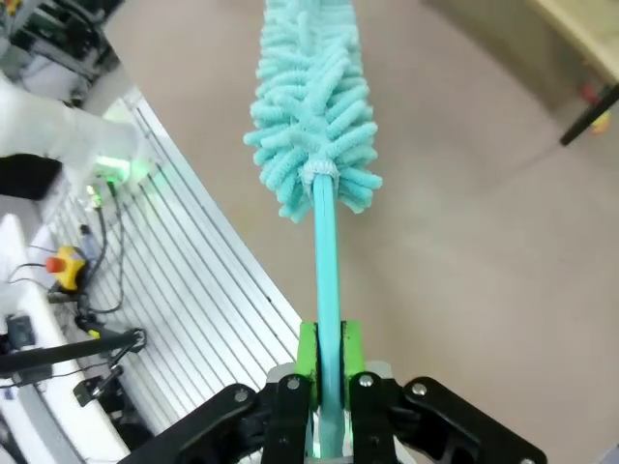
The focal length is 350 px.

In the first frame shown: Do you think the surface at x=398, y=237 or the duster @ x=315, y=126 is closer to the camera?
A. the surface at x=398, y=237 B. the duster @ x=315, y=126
B
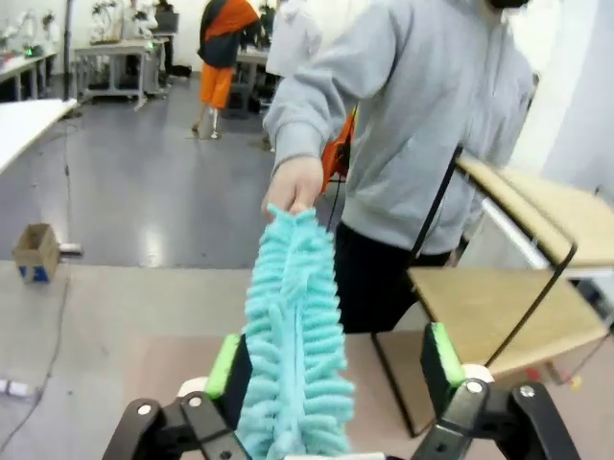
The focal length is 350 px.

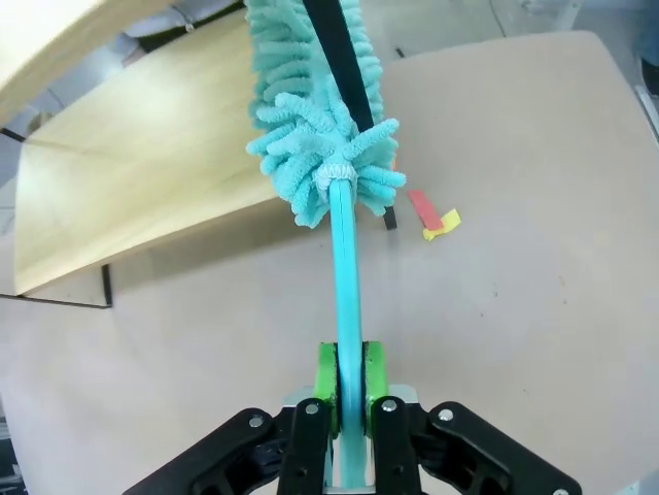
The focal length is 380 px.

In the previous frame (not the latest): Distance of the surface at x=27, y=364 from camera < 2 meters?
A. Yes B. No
A
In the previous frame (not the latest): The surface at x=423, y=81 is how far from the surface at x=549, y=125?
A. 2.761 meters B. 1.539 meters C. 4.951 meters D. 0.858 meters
B
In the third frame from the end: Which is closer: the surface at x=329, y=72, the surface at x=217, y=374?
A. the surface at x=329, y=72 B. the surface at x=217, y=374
A
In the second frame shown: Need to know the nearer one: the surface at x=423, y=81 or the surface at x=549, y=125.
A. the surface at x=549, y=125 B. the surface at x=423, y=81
B
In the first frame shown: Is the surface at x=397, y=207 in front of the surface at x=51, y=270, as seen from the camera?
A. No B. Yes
B
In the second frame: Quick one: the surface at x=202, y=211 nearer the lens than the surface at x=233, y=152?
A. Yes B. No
A
